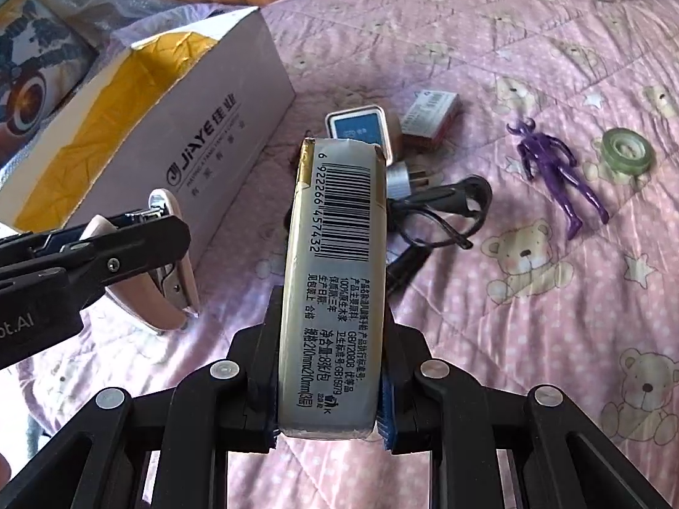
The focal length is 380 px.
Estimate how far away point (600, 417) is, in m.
0.14
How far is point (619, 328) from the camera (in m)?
0.17
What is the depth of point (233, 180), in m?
0.35
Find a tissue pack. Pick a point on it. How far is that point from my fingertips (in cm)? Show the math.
Where the fingertips would meet: at (326, 303), depth ≈ 12.9 cm
Tissue pack: at (331, 283), depth ≈ 8.8 cm
Ahead = object depth − fingertip depth = 8.8 − 12.9 = -4.1 cm
Right of the fingertips ≈ 0.1 cm
Down from the fingertips ≈ -1.7 cm
Straight-line distance = √(ahead² + right² + down²) = √((-4.1)² + 0.1² + (-1.7)²) = 4.4 cm
